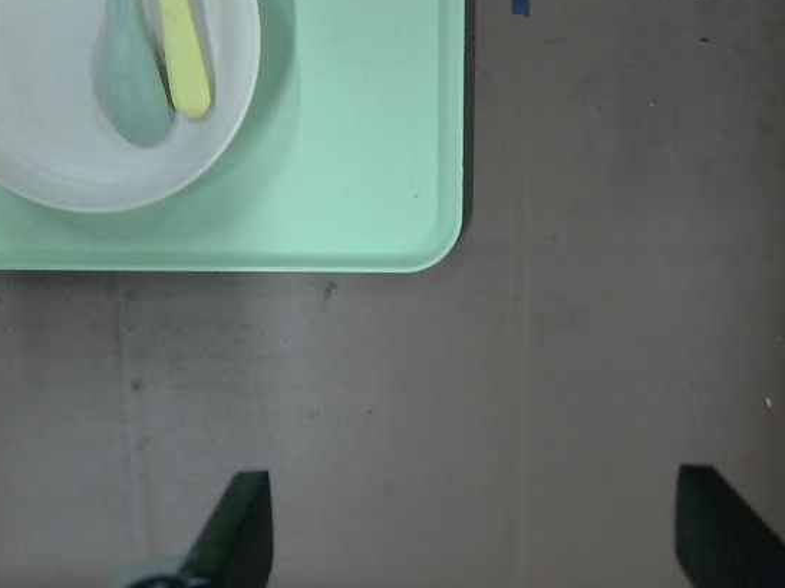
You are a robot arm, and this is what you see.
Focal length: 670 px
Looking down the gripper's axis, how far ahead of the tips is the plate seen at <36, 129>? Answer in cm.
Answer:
24.5
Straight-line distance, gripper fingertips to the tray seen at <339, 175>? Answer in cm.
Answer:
26.9
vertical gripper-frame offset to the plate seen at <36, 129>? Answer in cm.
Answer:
10.2 up
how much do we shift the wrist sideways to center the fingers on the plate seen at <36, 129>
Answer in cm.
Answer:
24.3 to the left
